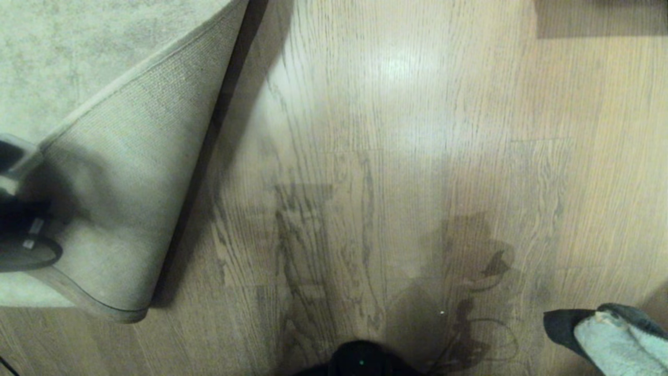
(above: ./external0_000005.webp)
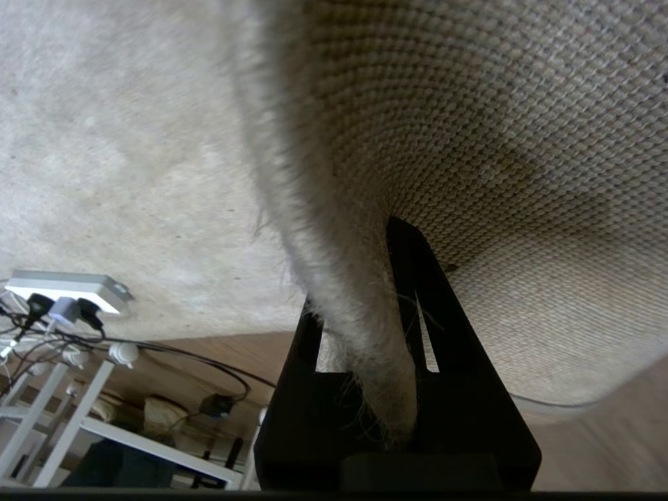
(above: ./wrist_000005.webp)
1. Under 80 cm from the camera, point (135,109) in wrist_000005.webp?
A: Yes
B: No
A: Yes
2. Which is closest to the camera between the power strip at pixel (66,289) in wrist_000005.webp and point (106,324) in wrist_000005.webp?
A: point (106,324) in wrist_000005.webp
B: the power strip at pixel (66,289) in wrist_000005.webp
B: the power strip at pixel (66,289) in wrist_000005.webp
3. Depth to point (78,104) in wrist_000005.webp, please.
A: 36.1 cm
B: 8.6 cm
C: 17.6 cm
A: 36.1 cm
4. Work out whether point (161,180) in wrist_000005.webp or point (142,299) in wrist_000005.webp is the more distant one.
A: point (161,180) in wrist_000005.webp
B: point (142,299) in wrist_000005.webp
B: point (142,299) in wrist_000005.webp
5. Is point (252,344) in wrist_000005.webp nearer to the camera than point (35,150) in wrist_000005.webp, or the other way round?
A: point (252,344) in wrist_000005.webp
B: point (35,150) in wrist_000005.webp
B: point (35,150) in wrist_000005.webp
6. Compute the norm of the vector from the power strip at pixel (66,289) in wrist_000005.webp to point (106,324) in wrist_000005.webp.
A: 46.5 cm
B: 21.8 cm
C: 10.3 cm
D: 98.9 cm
B: 21.8 cm
